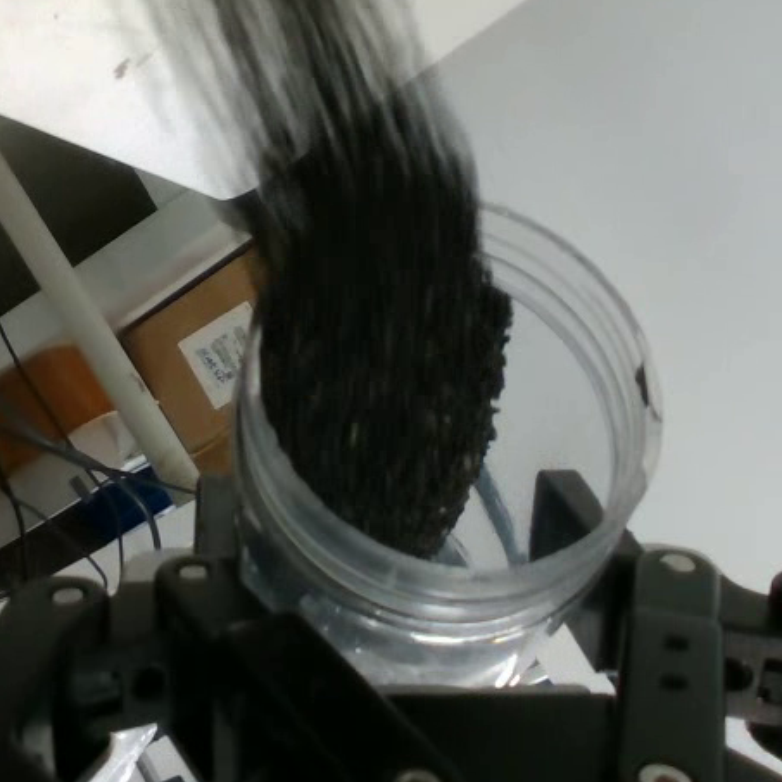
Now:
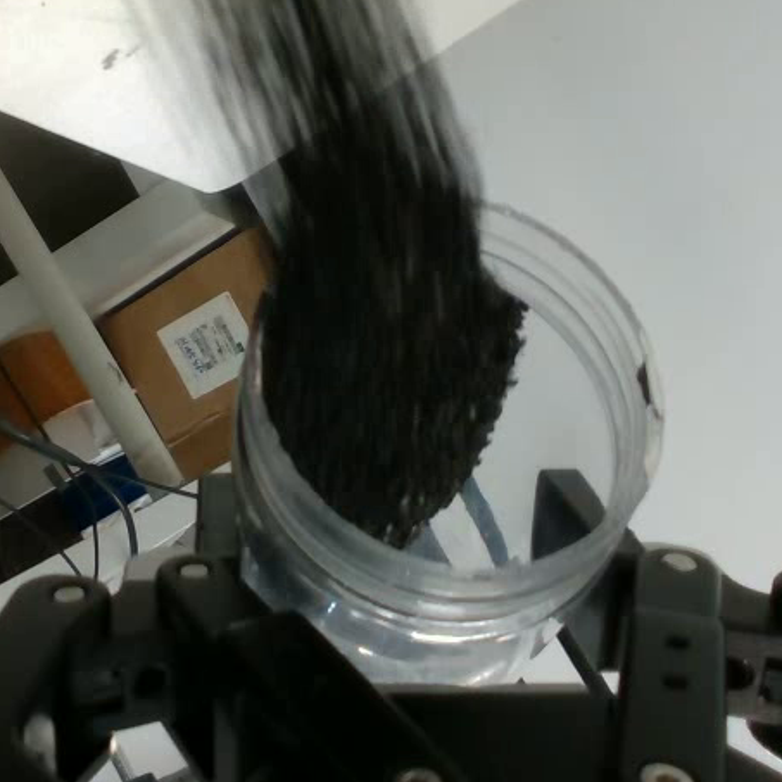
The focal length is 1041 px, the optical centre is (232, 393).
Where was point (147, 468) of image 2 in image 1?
[172, 477]
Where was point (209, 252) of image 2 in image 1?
[228, 263]
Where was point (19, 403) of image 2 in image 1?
[45, 415]
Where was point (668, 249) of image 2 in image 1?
[683, 246]
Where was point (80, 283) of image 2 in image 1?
[101, 297]
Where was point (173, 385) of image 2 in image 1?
[195, 395]
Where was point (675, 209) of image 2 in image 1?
[689, 206]
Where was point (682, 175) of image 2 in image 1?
[695, 172]
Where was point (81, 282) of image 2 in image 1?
[103, 295]
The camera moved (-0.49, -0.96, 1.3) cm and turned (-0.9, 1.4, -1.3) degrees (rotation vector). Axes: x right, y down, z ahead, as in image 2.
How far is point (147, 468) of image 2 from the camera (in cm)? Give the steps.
Match in image 1: (172, 477)
Lens distortion: small
With the camera's turn undone = (172, 477) rotated by (0.9, -1.4, 1.3) degrees = (145, 459)
Shift in y = 459 − 468 = -9 px, too small to triangulate
Depth by eye ≈ 100.5 cm
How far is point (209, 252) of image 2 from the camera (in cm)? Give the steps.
Match in image 1: (228, 263)
Lens distortion: small
With the camera's turn undone = (228, 263) rotated by (0.9, -1.4, 1.3) degrees = (206, 246)
Shift in y = 246 − 252 = -6 px, too small to triangulate
Depth by eye ≈ 123.7 cm
